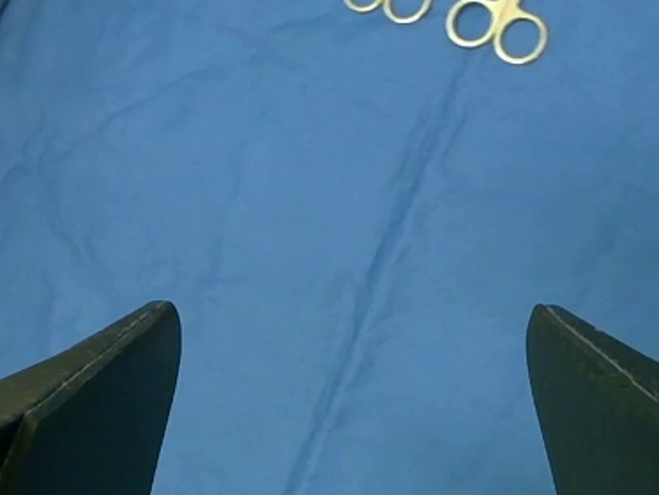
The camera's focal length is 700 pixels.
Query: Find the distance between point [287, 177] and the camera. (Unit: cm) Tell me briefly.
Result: Point [287, 177] is at a depth of 38.7 cm.
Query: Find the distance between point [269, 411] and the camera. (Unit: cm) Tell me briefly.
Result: Point [269, 411] is at a depth of 37.4 cm.
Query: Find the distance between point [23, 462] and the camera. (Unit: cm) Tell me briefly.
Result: Point [23, 462] is at a depth of 8.4 cm.
